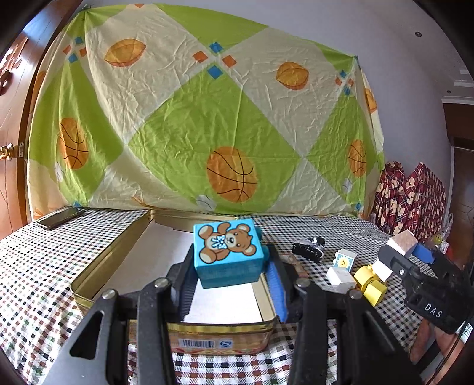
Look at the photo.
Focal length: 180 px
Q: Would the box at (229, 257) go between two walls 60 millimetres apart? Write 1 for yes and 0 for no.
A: 1
